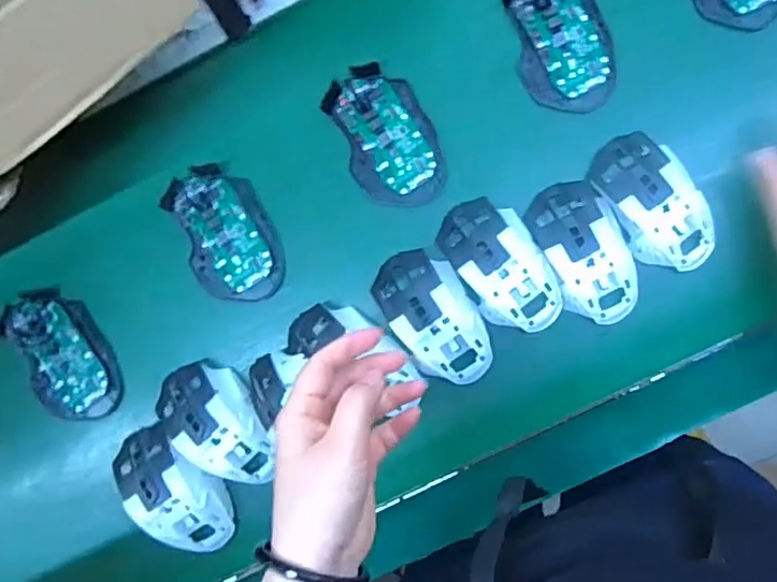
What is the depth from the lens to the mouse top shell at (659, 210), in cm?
47.5
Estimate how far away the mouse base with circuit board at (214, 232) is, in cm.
50.7
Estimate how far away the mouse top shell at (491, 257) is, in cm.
48.3
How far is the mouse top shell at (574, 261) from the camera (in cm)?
48.2
